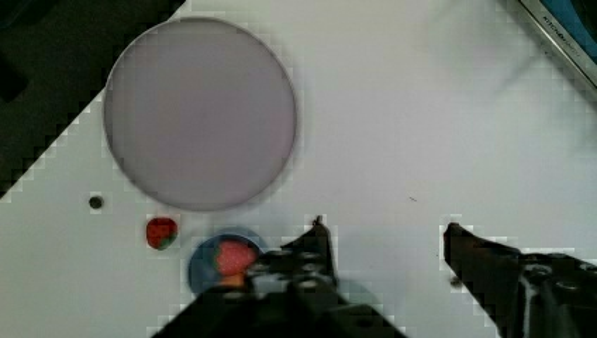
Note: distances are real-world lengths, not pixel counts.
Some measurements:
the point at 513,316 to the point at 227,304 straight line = 9 cm
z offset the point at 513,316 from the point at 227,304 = 3 cm
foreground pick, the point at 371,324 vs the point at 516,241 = The point at 371,324
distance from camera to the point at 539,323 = 12 cm
